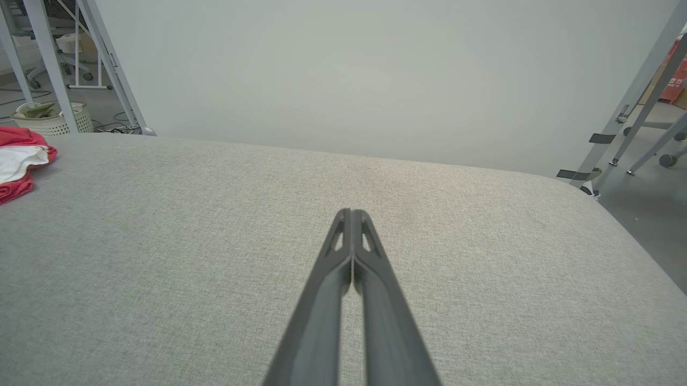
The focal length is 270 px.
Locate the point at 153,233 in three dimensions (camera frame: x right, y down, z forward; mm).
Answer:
(-209, 46, 287)

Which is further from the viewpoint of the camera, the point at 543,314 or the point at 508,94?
the point at 508,94

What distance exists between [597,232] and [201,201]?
51.1 centimetres

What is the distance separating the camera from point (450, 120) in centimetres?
57.8

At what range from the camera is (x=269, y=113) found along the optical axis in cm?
67.3

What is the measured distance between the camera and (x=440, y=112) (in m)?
0.572

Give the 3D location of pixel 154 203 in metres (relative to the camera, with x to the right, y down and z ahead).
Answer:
(-0.235, 0.015, 0.325)

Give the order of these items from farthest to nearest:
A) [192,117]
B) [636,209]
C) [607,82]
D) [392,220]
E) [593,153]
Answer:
[636,209] → [192,117] → [593,153] → [607,82] → [392,220]

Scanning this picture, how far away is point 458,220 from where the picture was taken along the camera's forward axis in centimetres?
32.7

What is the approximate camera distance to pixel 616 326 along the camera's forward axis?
226 mm

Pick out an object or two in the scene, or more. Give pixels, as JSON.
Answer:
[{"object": "garment", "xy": [19, 161]}]

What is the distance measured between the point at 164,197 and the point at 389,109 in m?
0.467

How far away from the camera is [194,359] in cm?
19.4

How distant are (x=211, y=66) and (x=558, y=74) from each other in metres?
0.746

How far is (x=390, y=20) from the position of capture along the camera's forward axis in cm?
49.1

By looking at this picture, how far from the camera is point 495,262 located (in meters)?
0.275

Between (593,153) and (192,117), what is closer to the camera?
(593,153)

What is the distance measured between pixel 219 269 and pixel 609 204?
1.406 m
